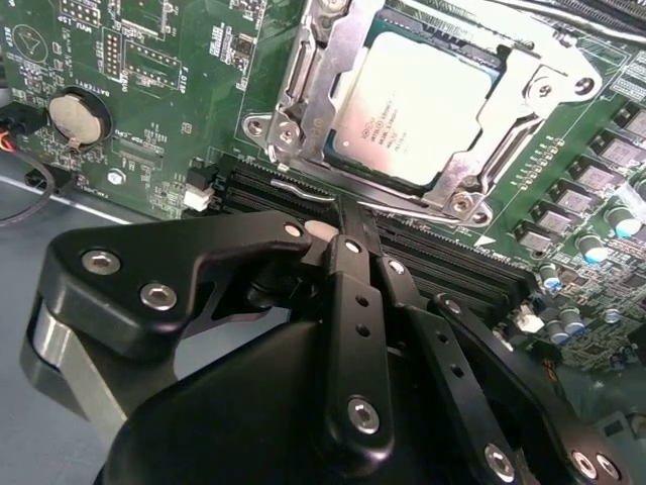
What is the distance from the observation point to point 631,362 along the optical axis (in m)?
0.195

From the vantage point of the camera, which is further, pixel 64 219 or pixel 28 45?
pixel 64 219

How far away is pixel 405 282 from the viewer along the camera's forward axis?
121mm

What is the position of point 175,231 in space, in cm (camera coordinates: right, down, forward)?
(-3.2, -0.2, 8.7)

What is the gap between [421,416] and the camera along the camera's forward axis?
78 millimetres

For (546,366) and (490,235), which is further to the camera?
(546,366)

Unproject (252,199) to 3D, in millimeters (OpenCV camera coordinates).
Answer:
(-29, -17, 167)

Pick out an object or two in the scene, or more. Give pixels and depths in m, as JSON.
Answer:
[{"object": "green motherboard", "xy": [152, 102], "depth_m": 0.151}]

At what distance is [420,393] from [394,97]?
90 millimetres

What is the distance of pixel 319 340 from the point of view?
8.2cm

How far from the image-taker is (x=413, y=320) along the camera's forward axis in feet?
0.319

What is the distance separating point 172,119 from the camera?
0.505ft

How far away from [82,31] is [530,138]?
15.8 cm

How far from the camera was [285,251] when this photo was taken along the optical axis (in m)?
0.107

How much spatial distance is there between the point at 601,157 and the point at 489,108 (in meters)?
0.043

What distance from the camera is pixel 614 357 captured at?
199mm

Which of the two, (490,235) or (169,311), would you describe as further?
(490,235)

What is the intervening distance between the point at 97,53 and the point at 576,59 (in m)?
0.160
